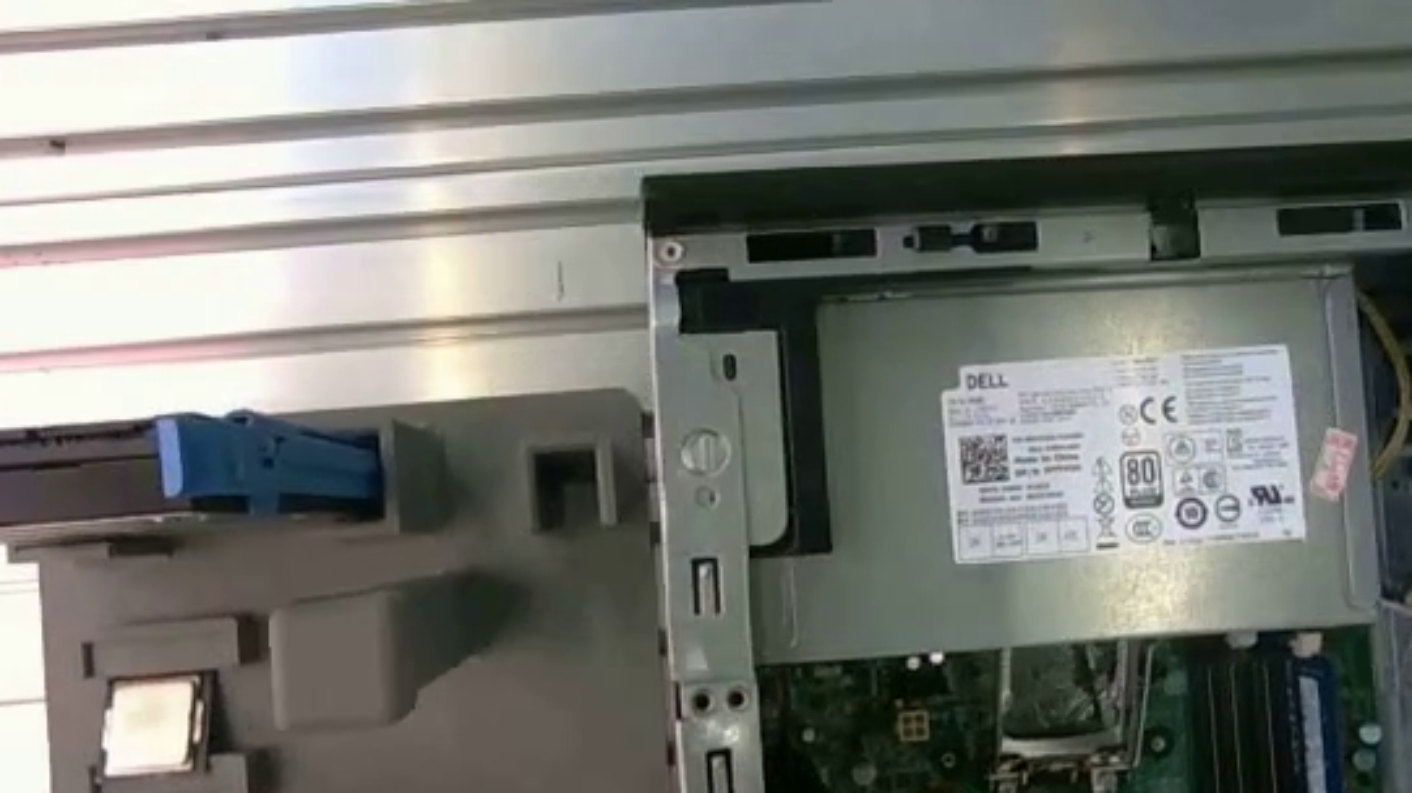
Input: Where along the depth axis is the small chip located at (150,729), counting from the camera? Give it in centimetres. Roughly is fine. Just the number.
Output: 35
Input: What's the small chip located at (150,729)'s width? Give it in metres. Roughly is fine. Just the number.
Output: 0.04
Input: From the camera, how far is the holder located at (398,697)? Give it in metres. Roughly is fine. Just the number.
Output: 0.23
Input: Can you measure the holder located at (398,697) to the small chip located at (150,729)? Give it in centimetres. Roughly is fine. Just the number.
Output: 18
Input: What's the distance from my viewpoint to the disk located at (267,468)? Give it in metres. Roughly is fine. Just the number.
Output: 0.25
